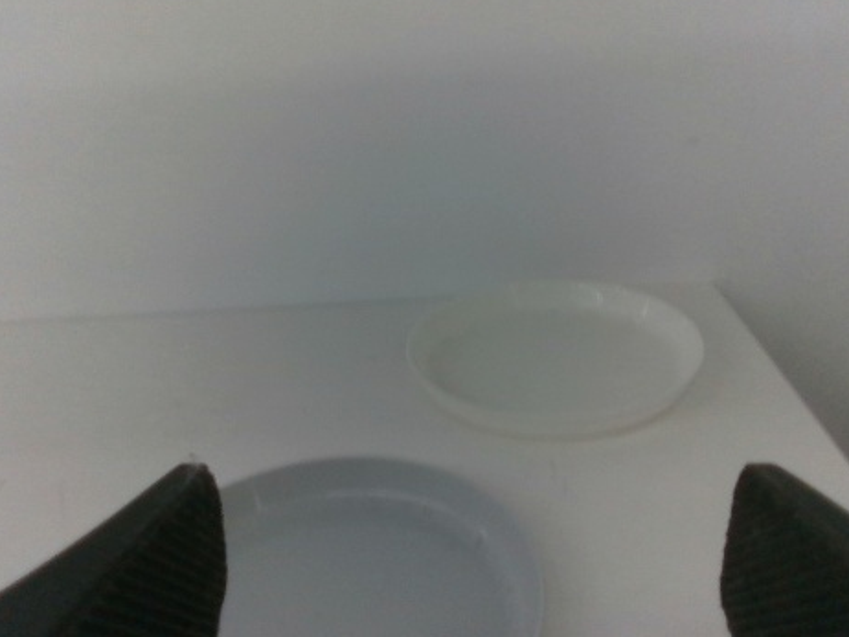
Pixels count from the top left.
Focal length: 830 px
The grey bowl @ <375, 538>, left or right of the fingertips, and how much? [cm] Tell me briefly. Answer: About 3.4 centimetres to the left.
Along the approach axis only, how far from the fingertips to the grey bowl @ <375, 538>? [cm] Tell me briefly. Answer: 24.2 centimetres along the approach axis.
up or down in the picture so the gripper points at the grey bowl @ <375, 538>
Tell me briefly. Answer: I'd say down.
